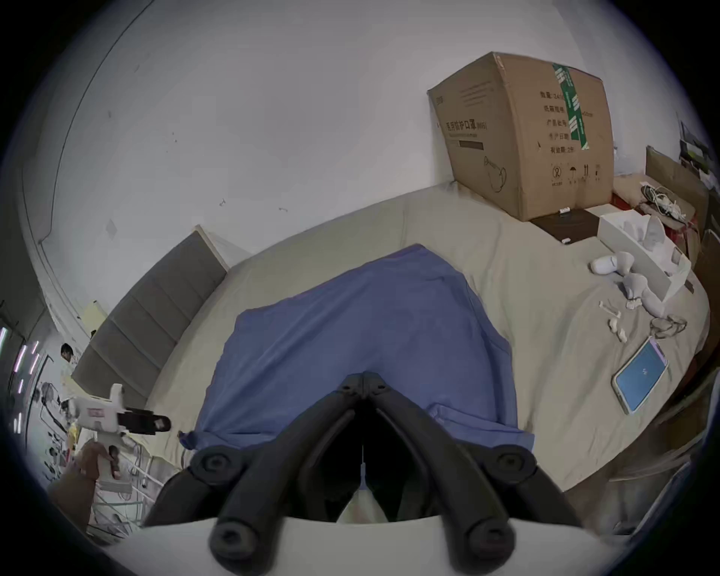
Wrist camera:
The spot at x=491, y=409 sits 22.3 centimeters from the camera.
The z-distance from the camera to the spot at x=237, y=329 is 61.8 centimeters.
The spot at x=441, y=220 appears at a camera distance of 66.7 centimeters.
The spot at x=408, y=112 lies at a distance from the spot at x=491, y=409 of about 116.2 centimeters.
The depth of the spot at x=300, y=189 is 103.4 centimeters.
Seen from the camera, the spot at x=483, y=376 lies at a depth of 26.3 centimeters.
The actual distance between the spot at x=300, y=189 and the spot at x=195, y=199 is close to 72.9 centimeters.
